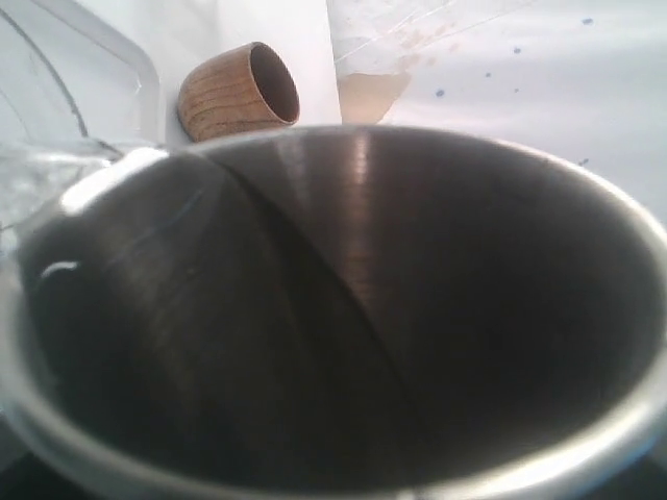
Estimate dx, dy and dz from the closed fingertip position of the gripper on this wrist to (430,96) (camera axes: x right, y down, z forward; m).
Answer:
(0.150, -0.234, 0.667)

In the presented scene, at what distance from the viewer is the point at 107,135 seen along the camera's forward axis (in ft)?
1.167

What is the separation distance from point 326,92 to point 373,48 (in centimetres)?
14.0

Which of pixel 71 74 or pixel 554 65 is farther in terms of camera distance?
pixel 554 65

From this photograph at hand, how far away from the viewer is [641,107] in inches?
24.70

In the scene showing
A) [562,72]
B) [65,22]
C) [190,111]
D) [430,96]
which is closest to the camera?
[65,22]

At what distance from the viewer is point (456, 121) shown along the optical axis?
2.459 feet

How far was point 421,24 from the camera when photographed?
845 millimetres

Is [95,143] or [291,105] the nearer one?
[95,143]

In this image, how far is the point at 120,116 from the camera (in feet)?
1.226

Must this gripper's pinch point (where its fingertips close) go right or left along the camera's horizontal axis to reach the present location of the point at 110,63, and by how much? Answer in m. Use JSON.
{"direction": "left", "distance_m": 0.167}

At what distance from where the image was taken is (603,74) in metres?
0.665

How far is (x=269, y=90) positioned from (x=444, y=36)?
461mm

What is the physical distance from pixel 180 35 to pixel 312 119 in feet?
0.845

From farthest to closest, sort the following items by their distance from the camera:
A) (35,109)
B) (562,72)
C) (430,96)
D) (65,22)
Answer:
(430,96) → (562,72) → (65,22) → (35,109)

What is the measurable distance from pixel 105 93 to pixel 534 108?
0.547 metres

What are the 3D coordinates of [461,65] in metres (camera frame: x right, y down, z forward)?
(0.195, -0.245, 0.780)

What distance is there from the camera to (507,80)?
0.731m

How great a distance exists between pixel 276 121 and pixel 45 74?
163 millimetres

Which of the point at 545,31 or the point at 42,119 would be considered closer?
the point at 42,119

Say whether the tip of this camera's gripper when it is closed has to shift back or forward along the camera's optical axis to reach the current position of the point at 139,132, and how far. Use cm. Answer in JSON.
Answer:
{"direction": "forward", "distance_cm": 26.2}

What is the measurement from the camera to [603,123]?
64.4cm

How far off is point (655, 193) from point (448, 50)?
367 millimetres

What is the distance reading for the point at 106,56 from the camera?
38.7 centimetres

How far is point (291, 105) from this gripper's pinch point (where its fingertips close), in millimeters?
369

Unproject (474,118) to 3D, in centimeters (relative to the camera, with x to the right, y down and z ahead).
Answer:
(20.4, -15.6, 73.6)

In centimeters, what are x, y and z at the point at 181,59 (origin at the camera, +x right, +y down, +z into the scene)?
(-13.8, -15.4, 47.6)
